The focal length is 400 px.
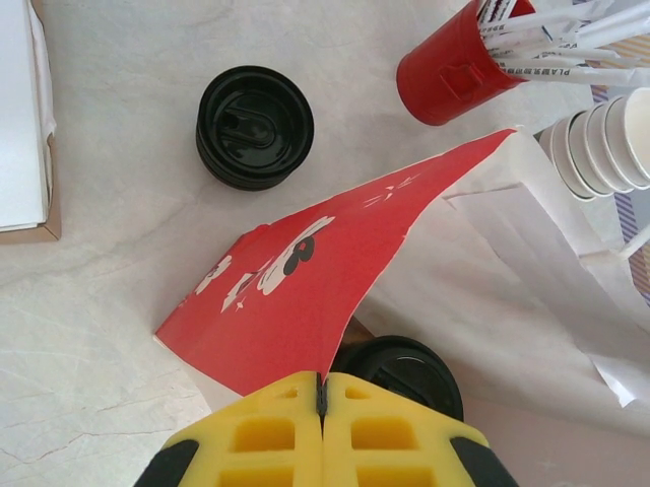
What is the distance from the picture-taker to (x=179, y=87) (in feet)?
1.115

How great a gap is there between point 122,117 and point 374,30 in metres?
0.288

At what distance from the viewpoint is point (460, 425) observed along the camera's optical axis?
6.7 centimetres

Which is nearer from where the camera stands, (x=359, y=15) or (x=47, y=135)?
(x=47, y=135)

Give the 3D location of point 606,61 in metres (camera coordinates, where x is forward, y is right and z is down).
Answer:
(0.297, 0.216, -0.138)

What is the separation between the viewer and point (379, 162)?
42.4 centimetres

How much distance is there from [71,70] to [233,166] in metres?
0.148

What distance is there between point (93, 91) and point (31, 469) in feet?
0.904

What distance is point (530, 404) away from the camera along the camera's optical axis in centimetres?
24.6

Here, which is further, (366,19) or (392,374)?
(366,19)

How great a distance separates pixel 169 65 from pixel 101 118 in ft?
0.245

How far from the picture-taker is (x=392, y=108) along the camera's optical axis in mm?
441

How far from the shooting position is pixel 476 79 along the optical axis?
1.209 ft

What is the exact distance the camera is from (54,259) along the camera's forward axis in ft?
0.936

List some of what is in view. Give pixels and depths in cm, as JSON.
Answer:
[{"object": "round black lid", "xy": [254, 126], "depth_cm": 32.1}, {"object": "cardboard box", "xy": [20, 122], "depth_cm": 24.0}]

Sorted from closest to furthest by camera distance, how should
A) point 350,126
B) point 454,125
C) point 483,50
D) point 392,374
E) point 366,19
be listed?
point 392,374
point 483,50
point 350,126
point 366,19
point 454,125

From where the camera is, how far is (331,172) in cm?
39.7

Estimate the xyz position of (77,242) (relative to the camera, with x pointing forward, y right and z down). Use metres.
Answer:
(0.293, -0.179, -0.001)
